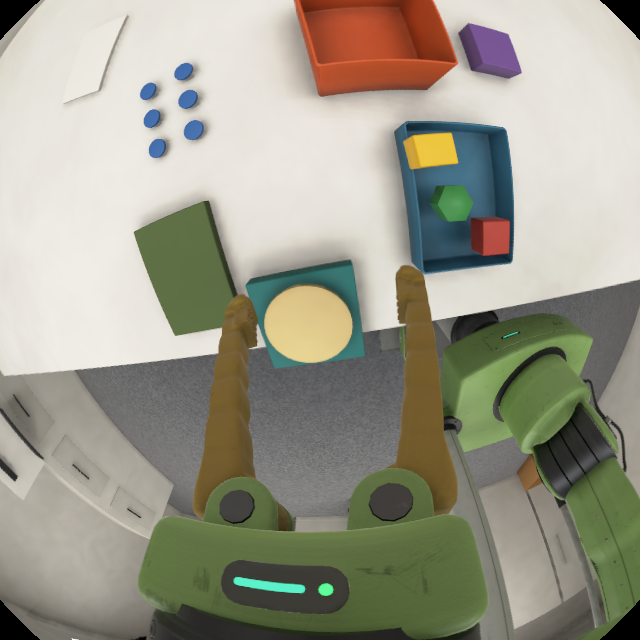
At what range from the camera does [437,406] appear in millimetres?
65

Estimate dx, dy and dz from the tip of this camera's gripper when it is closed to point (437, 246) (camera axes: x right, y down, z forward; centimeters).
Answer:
(15.4, -8.1, 13.6)

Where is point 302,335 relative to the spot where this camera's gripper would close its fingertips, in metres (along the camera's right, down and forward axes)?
(-0.025, 0.037, 0.160)

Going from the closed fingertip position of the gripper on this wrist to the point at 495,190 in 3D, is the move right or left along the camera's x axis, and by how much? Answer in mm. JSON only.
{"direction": "right", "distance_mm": 236}

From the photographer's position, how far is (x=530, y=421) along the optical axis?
0.302m

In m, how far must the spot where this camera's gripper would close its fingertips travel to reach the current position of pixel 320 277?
0.144

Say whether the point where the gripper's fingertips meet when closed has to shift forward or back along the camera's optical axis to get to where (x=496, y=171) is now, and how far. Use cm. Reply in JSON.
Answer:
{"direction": "forward", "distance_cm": 6.9}

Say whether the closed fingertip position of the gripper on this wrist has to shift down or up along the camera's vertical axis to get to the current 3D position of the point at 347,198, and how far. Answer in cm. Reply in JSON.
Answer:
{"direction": "up", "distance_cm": 13.2}

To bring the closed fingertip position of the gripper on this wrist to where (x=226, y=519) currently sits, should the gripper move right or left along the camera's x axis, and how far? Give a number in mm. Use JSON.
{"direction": "left", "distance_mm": 24}

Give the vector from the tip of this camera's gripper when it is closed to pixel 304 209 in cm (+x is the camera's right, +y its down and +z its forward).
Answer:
(-2.2, -12.0, 12.4)

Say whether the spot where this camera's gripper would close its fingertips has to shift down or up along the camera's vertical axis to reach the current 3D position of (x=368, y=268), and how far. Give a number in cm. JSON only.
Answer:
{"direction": "up", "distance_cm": 5.2}

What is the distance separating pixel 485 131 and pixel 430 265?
203 millimetres

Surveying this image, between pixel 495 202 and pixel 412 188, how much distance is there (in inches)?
5.62

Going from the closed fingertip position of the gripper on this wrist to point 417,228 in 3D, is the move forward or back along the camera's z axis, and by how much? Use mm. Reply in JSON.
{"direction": "forward", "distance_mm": 92}

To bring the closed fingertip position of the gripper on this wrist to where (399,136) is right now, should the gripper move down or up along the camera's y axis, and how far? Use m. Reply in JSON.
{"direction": "up", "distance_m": 0.191}

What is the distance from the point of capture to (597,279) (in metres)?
0.306

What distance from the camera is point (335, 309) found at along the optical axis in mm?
315

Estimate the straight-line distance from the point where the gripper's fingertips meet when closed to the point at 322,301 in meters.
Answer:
0.138

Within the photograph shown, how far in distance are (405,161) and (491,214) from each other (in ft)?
0.497

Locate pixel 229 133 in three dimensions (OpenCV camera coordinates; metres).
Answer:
(-0.113, -0.233, 0.247)
